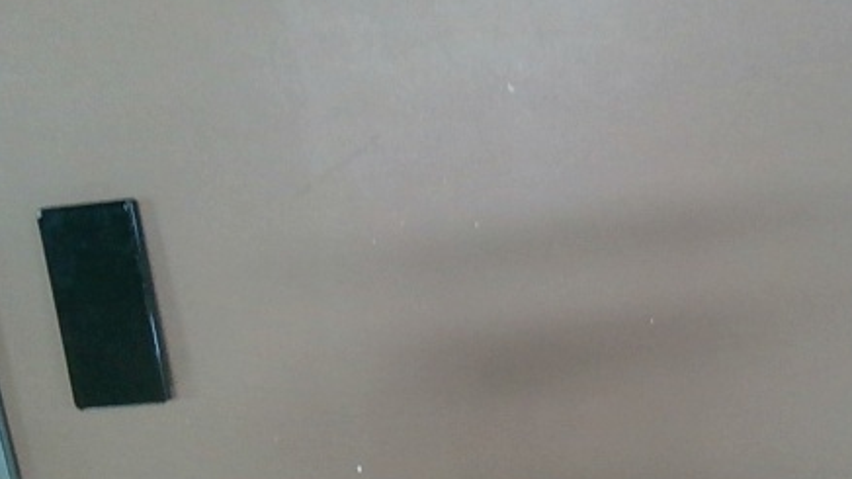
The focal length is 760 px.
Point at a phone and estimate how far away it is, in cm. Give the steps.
Location: (92, 241)
Endpoints: (86, 204), (125, 404)
Apparent span = √((125 − 86)² + (404 − 204)²) = 204 px
Physical span ≈ 15.5 cm
Distance from the camera = focal length × physical span / apparent span = 760 × 15.5 / 204 = 57.7 cm
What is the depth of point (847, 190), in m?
0.557
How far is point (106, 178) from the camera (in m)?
0.552
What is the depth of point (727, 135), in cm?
55.0
